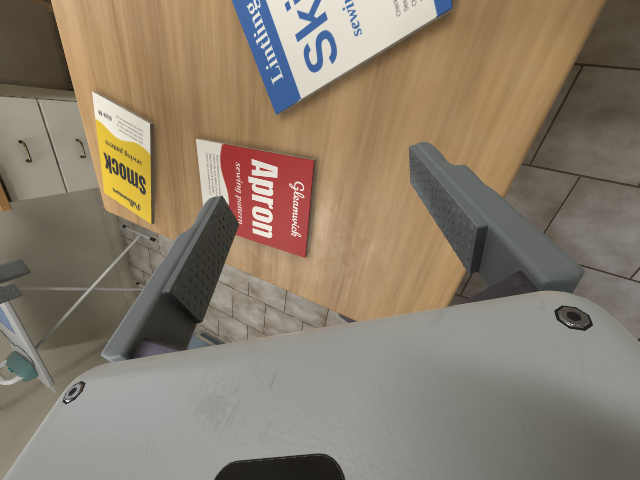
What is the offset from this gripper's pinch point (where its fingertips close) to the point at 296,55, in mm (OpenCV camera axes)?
(-25, -185, 148)

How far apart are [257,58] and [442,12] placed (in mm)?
207

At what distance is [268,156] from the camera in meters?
0.356

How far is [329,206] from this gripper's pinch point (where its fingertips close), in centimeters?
21.2

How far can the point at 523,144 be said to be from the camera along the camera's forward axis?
0.797 feet

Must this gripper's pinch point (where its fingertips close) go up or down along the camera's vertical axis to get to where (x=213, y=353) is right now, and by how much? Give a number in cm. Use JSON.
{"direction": "down", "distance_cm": 5.2}

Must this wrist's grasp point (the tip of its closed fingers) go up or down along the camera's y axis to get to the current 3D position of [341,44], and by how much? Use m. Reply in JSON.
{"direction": "up", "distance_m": 0.180}

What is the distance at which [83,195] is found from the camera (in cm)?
194.6

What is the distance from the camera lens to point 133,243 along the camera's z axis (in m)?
2.076

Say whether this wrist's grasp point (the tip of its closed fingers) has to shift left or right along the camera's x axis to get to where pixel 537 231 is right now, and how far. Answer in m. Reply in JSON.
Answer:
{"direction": "right", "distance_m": 0.061}

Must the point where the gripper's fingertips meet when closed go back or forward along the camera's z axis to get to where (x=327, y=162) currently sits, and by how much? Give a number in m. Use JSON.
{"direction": "forward", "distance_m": 0.188}

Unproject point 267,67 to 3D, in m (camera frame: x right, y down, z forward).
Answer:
(-0.065, -0.213, 0.310)

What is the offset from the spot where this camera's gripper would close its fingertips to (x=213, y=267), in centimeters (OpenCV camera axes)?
(-4.9, 4.2, -2.3)

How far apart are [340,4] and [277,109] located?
12.5cm

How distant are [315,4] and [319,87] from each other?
0.076m

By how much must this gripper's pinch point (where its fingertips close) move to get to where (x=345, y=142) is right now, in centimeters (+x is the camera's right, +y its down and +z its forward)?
(3.4, -9.2, 16.9)

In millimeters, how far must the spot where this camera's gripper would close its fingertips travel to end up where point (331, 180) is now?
202

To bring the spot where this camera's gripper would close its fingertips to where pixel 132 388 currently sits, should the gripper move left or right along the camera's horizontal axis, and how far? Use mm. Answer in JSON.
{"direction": "left", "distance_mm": 35}

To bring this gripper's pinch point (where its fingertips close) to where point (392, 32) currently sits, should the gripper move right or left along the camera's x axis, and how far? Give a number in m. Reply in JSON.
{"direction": "right", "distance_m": 0.074}

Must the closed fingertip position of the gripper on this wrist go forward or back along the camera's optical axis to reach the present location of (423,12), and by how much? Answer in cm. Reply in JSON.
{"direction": "forward", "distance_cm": 8.8}
